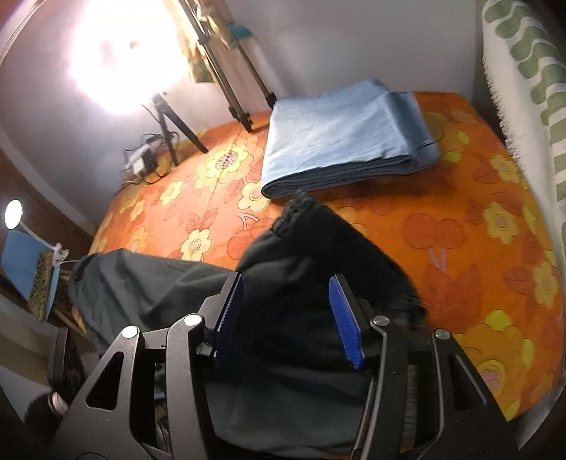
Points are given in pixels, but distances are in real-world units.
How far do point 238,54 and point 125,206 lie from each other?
0.547 metres

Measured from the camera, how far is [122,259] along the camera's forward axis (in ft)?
1.229

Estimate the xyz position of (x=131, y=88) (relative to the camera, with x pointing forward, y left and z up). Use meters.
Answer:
(0.424, 0.445, 0.396)

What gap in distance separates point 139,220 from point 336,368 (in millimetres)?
524

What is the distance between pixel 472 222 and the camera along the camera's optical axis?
8.13 inches

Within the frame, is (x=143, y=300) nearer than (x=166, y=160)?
Yes

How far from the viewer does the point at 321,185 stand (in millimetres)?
303

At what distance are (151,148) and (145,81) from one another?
23.4cm

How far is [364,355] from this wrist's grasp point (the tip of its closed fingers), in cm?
7.3

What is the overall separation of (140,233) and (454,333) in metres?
0.584

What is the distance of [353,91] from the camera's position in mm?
346

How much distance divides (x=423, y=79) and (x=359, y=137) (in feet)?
1.037

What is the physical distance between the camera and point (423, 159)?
0.260m

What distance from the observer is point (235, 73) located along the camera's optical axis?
42.6 centimetres

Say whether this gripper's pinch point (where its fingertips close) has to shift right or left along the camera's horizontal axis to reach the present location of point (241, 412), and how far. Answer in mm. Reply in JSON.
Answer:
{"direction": "left", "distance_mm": 50}

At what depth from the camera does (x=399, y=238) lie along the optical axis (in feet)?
0.774

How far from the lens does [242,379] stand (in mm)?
199

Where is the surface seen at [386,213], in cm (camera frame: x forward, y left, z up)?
(25.8, -13.0, 1.5)

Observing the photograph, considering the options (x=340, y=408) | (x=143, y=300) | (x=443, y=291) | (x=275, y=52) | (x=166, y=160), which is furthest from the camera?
(x=166, y=160)

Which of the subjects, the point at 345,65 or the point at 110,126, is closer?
the point at 345,65

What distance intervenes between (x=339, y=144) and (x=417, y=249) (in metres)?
0.182

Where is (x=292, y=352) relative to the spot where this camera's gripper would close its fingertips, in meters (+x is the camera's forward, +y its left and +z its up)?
(0.055, -0.007, -0.085)

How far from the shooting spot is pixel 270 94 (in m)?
0.454

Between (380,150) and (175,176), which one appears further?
(175,176)

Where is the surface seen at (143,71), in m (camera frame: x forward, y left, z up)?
(0.371, 0.364, 0.398)

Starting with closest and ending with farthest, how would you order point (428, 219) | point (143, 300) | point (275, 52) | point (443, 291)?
point (443, 291) < point (428, 219) < point (143, 300) < point (275, 52)

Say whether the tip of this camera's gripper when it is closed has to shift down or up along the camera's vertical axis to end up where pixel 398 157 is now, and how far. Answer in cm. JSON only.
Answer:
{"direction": "up", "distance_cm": 12.0}
